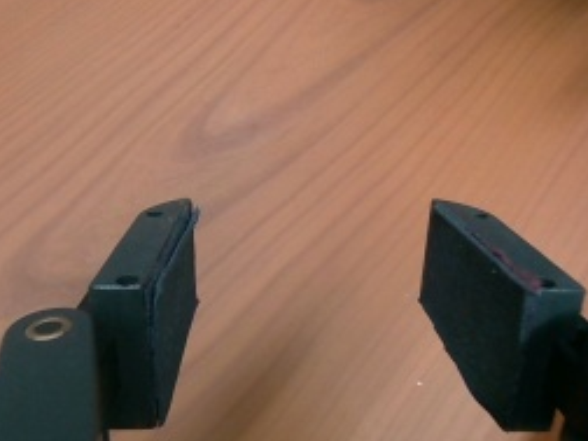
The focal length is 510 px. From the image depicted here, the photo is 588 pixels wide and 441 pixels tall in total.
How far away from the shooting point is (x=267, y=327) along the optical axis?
154 mm

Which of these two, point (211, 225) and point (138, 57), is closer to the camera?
point (211, 225)

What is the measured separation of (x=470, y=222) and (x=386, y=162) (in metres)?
0.089

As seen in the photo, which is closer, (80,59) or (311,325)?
(311,325)

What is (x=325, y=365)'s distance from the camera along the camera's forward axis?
0.499 feet

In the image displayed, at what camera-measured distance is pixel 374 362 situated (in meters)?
0.154

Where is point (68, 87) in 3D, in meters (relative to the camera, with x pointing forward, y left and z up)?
(0.175, 0.080, 0.047)

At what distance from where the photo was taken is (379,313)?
16.0 centimetres

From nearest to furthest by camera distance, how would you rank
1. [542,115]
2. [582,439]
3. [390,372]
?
[582,439], [390,372], [542,115]

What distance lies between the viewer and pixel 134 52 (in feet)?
0.604

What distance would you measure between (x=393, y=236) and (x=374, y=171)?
24 millimetres

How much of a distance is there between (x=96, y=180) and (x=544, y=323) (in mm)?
137

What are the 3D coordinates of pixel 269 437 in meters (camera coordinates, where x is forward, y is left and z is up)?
(0.142, 0.007, -0.061)

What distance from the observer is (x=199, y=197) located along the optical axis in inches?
6.55

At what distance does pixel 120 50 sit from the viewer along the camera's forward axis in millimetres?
184

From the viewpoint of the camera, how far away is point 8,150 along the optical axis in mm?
163

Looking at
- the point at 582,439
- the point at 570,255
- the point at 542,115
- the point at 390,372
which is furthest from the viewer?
the point at 542,115

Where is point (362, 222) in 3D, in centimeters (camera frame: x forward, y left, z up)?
(17.1, -2.3, -0.1)

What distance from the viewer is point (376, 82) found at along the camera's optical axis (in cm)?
19.3

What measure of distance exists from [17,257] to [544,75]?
205mm

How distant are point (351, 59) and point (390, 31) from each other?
23mm
